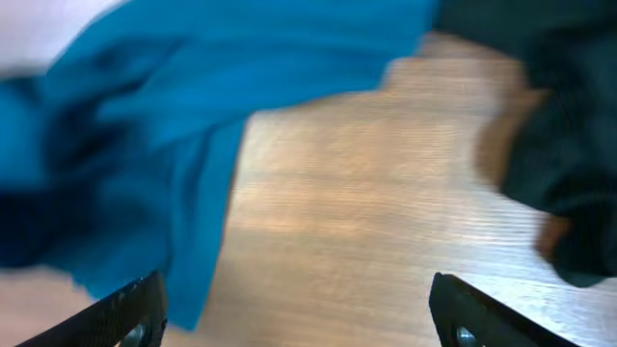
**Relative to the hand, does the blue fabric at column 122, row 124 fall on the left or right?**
left

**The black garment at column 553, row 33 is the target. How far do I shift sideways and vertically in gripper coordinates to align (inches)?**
5.8 in right, then 2.8 in up

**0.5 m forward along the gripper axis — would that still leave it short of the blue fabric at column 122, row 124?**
no

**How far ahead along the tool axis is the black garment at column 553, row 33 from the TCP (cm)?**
approximately 13.3 cm

